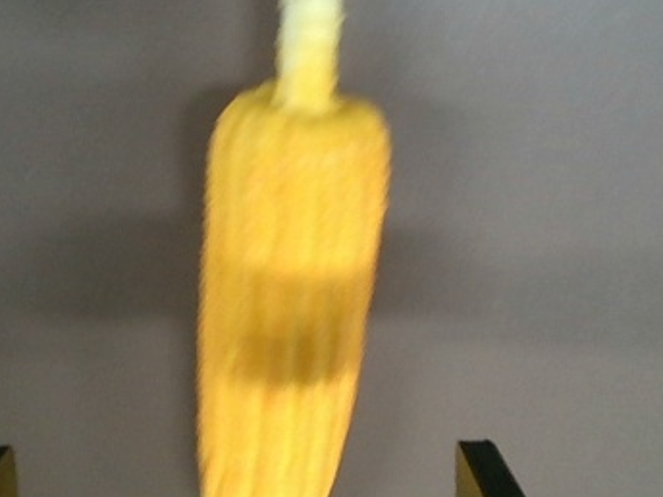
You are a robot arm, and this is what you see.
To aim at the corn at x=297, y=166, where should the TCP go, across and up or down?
right: 1.3 cm and up: 6.0 cm
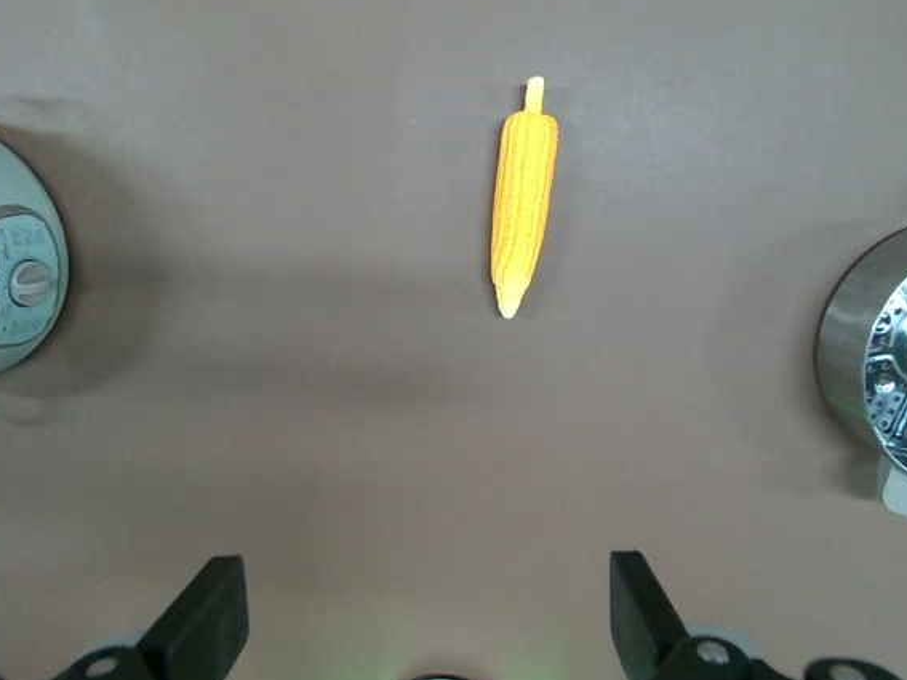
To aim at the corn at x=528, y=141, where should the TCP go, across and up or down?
right: 6.3 cm and up: 18.0 cm
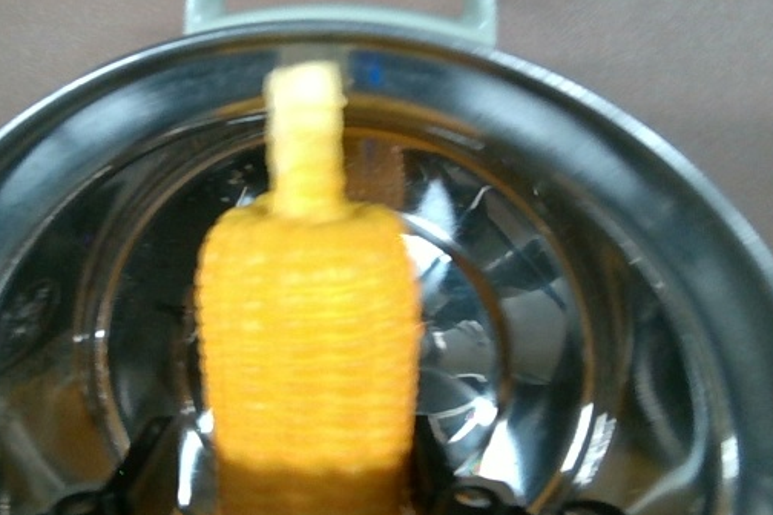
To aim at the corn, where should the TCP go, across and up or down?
right: 0.5 cm and up: 4.8 cm
